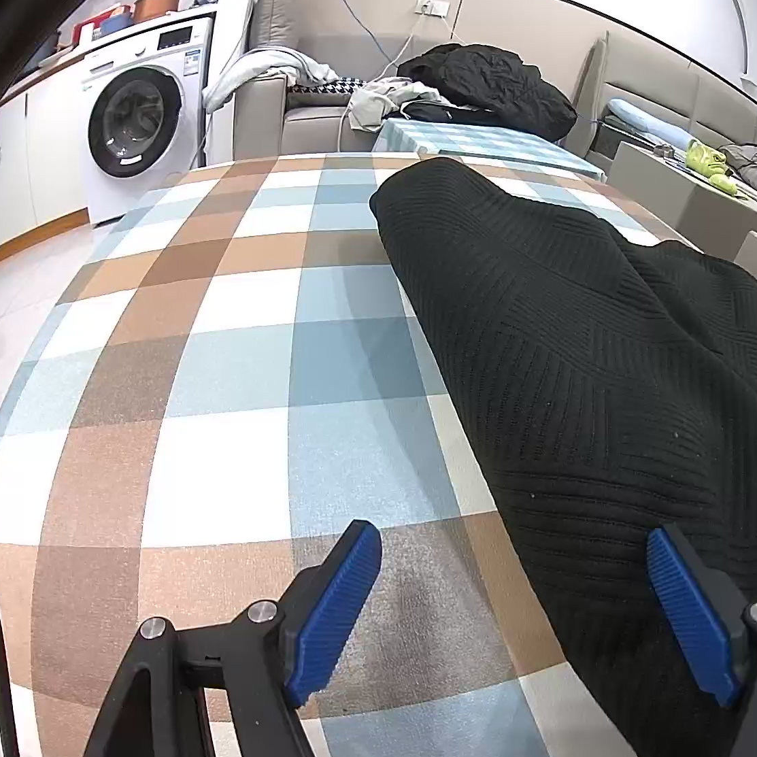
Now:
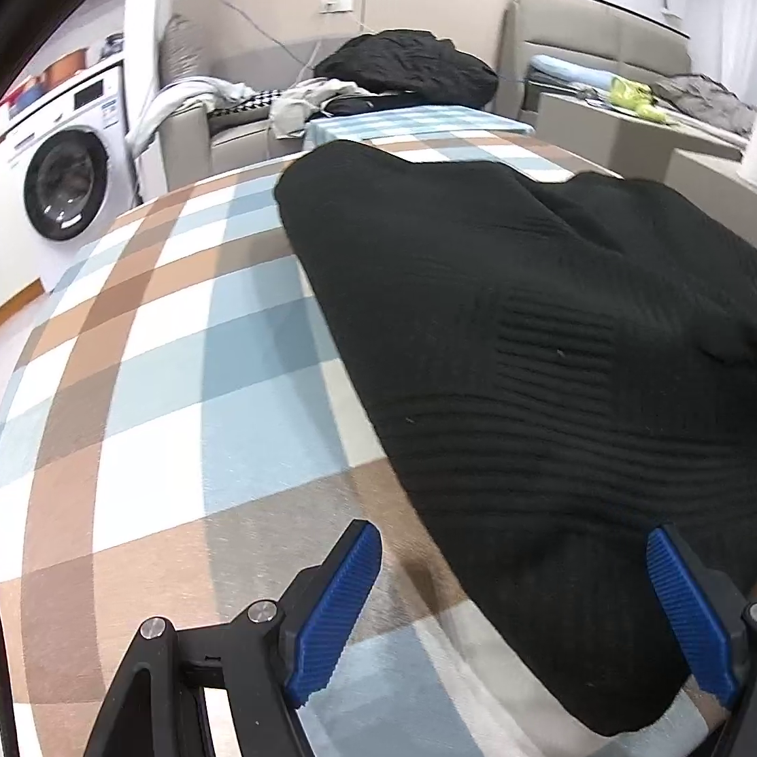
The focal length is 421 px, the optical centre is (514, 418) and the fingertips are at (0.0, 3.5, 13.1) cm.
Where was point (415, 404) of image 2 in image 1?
[534, 478]
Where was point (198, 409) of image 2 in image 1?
[284, 414]
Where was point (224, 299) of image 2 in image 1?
[312, 295]
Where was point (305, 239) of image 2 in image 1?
[409, 257]
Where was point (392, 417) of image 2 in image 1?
[511, 486]
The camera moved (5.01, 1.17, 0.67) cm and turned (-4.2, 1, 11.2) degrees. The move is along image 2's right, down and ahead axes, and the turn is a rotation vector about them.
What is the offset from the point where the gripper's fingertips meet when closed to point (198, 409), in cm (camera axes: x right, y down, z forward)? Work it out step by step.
Match in image 1: (284, 414)
Lens distortion: too large to triangulate
Depth by eye ≈ 17.4 cm
Right of the camera ≈ -16.5 cm
Down from the camera ≈ -0.5 cm
Offset = (right, down, depth) − fingertips = (-16.5, -0.5, 17.4) − (0.0, 3.5, 13.1) = (-16.5, -4.0, 4.3) cm
Would closing now pinch that exact spot? no
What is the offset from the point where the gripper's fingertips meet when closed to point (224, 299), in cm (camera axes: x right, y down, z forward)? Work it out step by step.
Match in image 1: (312, 295)
Lens distortion: too large to triangulate
Depth by eye ≈ 23.6 cm
Right of the camera ≈ -20.5 cm
Down from the camera ≈ -8.3 cm
Offset = (right, down, depth) − fingertips = (-20.5, -8.3, 23.6) − (0.0, 3.5, 13.1) = (-20.5, -11.8, 10.5) cm
Would closing now pinch that exact spot? no
